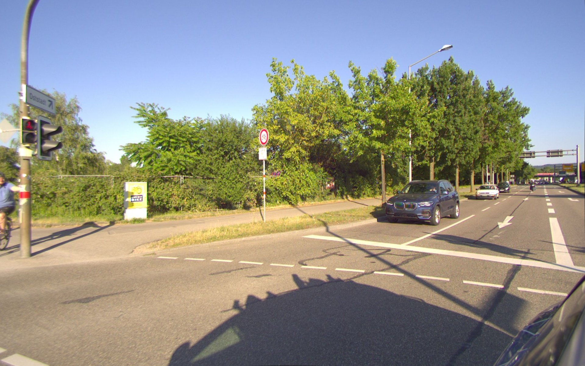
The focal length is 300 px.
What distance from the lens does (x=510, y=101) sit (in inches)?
1420

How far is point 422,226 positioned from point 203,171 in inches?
438

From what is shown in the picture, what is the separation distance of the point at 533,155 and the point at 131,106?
220 feet

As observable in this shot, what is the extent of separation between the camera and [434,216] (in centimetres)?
1143

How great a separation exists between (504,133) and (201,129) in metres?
40.6

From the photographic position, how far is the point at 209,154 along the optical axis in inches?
669

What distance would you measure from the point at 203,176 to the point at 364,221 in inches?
362

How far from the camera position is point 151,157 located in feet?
52.1

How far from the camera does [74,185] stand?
16.0 meters

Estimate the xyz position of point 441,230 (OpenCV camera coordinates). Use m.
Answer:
(4.96, 1.59, 9.84)

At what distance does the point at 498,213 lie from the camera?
1495 cm

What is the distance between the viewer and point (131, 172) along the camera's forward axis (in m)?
15.2

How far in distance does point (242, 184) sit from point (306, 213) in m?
5.46

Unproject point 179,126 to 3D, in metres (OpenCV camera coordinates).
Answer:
(-6.48, -3.03, 18.03)

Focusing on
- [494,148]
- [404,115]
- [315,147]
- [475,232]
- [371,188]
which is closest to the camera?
[475,232]

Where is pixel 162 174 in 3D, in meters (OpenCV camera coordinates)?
(-6.66, -0.27, 15.99)

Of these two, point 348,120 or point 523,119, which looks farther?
point 523,119

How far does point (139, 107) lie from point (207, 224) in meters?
9.80

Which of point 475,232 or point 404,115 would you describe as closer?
point 475,232

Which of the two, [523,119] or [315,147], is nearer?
[315,147]

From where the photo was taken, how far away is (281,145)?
1856 centimetres

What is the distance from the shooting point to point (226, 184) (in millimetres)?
16997

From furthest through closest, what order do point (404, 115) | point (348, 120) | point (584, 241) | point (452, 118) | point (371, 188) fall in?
point (371, 188)
point (452, 118)
point (348, 120)
point (404, 115)
point (584, 241)
